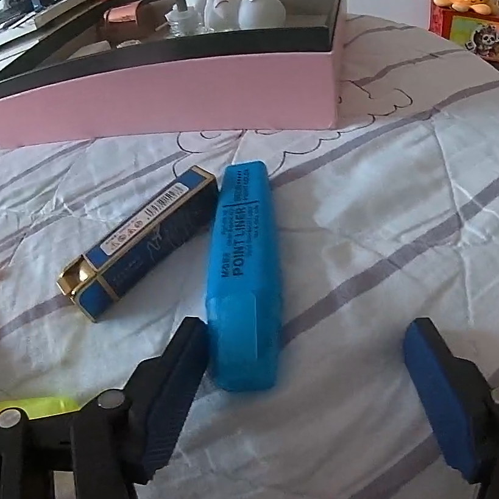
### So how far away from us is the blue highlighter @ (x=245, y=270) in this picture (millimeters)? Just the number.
118

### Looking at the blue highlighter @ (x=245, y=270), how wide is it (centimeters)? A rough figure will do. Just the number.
2

